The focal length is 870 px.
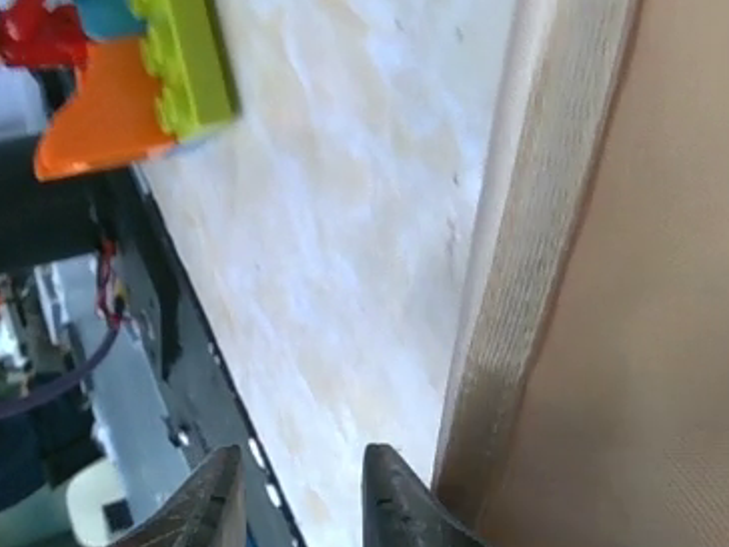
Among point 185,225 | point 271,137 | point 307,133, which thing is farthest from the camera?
point 185,225

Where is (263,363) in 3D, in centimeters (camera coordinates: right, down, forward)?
(-3.2, 2.8, 27.1)

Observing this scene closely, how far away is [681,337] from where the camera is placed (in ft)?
0.329

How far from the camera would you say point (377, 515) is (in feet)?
0.405

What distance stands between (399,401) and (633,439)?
0.074 metres

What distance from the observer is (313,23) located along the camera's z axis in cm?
17.3

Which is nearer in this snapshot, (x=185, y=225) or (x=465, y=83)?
(x=465, y=83)

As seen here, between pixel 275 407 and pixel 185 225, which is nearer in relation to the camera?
pixel 275 407

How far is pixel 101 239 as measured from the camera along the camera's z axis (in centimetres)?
41.0

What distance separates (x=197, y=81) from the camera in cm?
22.2

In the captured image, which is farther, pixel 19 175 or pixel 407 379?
pixel 19 175

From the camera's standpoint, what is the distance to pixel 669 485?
10.7cm

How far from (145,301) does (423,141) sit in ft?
0.870

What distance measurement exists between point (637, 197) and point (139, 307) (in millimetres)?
334

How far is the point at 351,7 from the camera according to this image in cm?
15.7

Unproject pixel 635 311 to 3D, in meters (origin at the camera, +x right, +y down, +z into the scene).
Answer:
(0.033, 0.005, 0.107)

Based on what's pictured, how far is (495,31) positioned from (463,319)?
47mm

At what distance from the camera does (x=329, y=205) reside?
0.190 metres

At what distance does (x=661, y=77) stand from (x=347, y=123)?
0.276 ft

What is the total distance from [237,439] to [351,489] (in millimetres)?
112

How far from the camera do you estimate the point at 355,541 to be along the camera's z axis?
0.231 m

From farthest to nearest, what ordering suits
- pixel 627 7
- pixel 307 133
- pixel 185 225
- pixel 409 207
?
pixel 185 225 → pixel 307 133 → pixel 409 207 → pixel 627 7

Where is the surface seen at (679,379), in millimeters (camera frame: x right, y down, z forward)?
(37, 12, 102)
